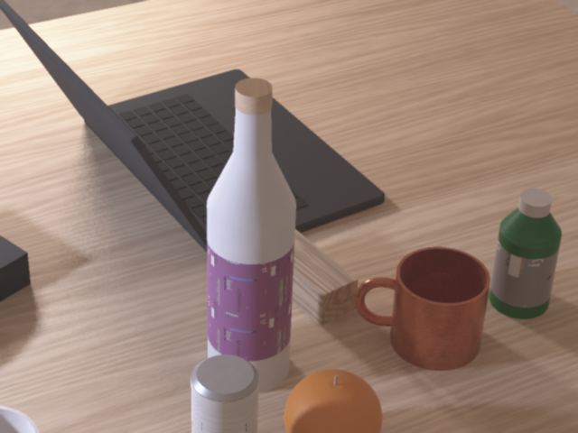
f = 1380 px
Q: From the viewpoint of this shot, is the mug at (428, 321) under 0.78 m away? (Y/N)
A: N
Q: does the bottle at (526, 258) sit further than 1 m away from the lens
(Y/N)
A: Y
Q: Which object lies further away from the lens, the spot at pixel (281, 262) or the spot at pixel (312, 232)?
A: the spot at pixel (312, 232)
